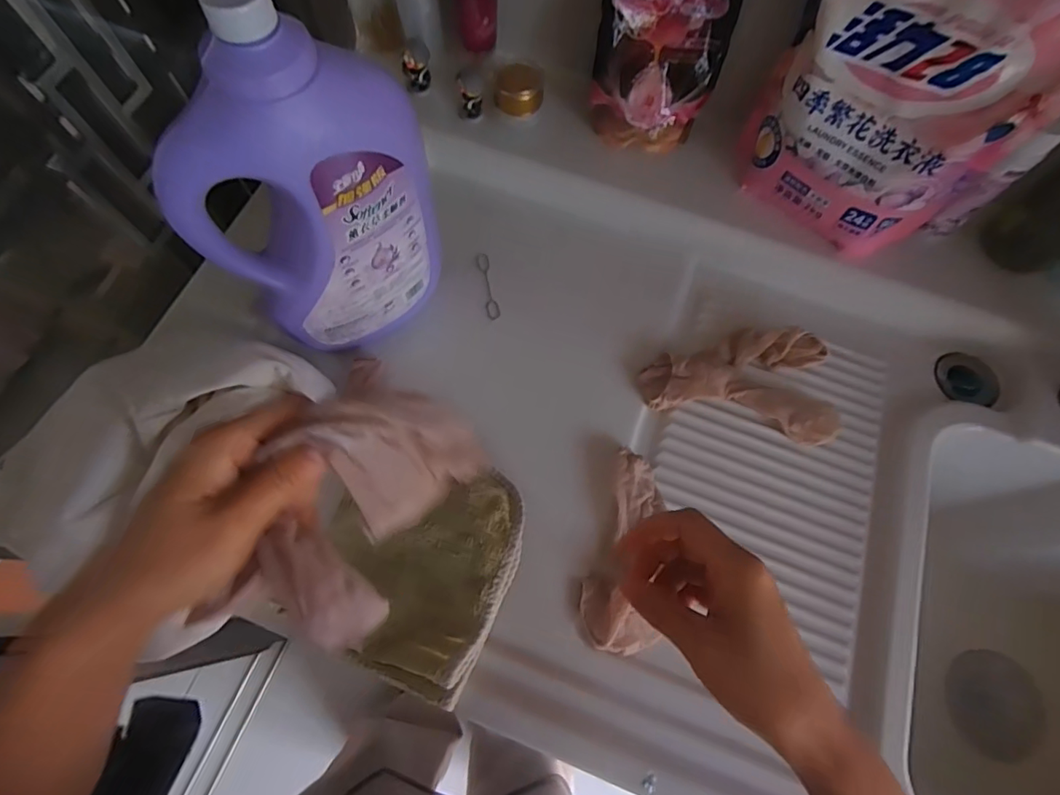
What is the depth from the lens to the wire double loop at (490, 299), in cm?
54.5
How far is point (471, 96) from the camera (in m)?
0.552
